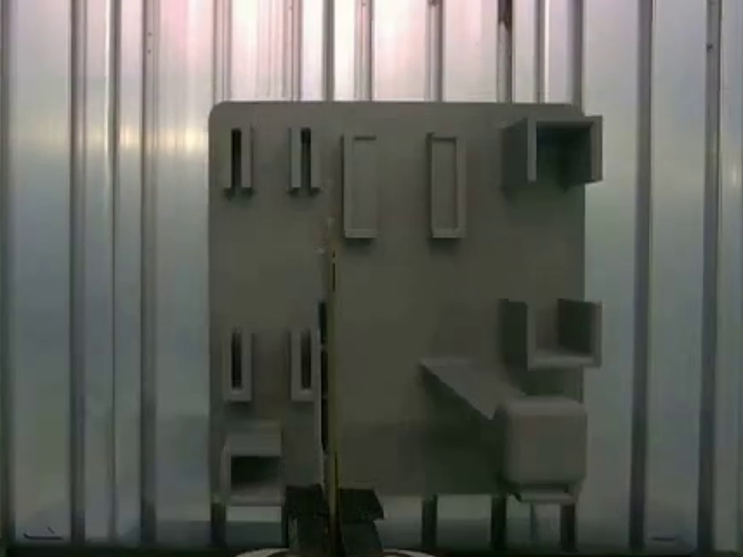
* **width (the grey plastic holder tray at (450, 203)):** 0.198 m.
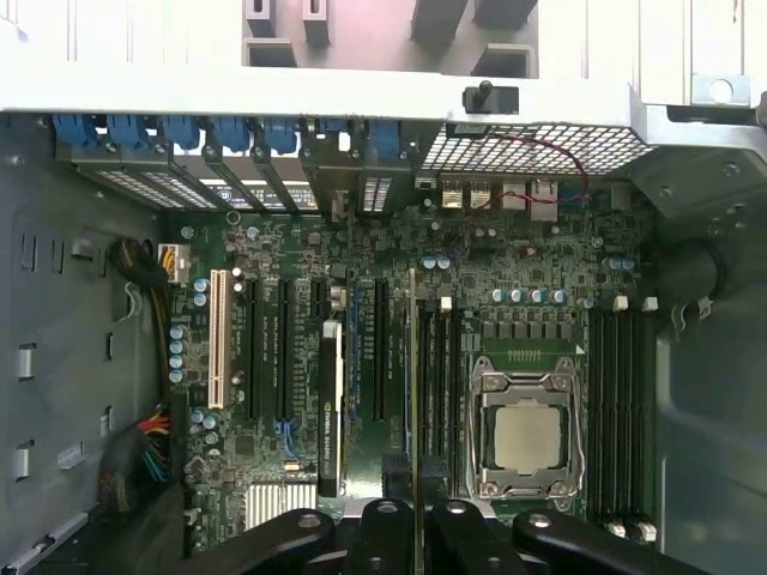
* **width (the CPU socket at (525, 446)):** 0.074 m.
